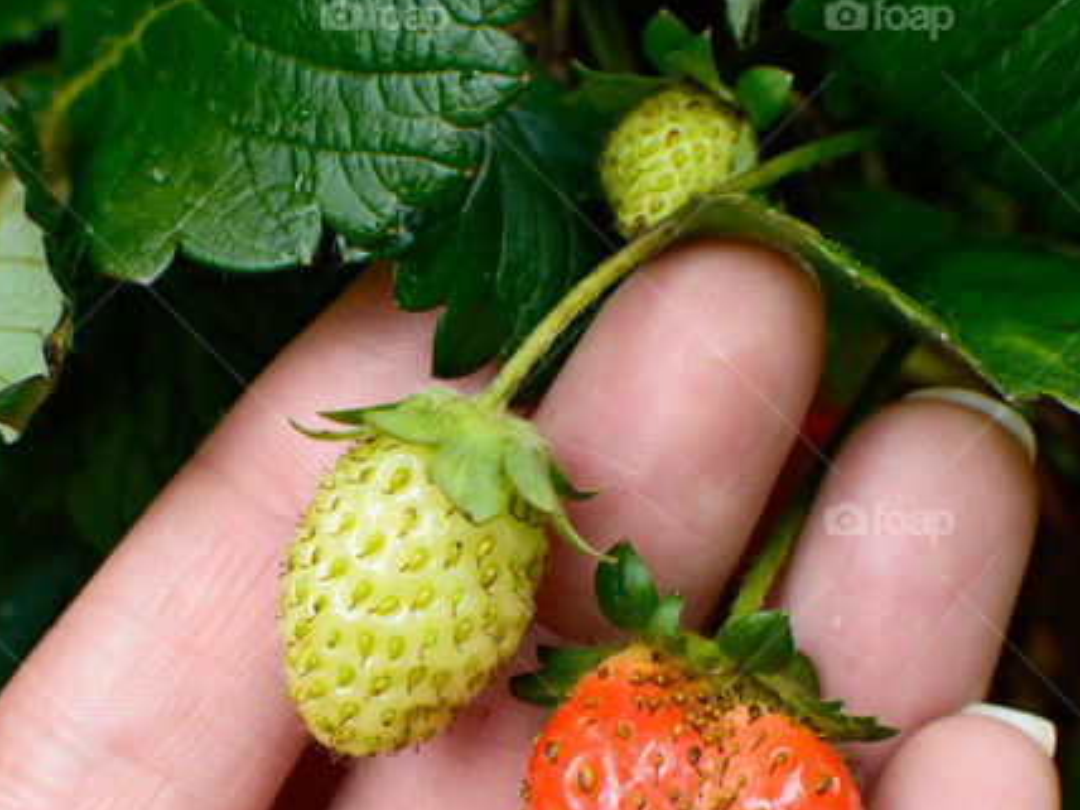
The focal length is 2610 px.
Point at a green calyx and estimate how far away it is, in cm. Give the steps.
Location: (705, 657)
Endpoints: (543, 647), (892, 733)
Apparent size = sqrt((892 - 543)**2 + (733 - 647)**2) = 359 px
Physical size ~ 2.4 cm
Distance = focal length * physical size / apparent size = 2610 * 2.4 / 359 = 17.4 cm
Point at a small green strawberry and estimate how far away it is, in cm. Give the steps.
Location: (415, 569)
Endpoints: (336, 750), (483, 407)
Apparent size = sqrt((483 - 336)**2 + (750 - 407)**2) = 373 px
Physical size ~ 2.4 cm
Distance = focal length * physical size / apparent size = 2610 * 2.4 / 373 = 16.8 cm
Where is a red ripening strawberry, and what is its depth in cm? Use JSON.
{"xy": [687, 803], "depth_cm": 16.6}
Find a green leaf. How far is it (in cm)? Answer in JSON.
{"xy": [1040, 316], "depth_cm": 17.1}
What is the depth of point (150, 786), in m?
0.187
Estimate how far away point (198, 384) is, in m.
0.192
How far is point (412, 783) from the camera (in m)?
0.191
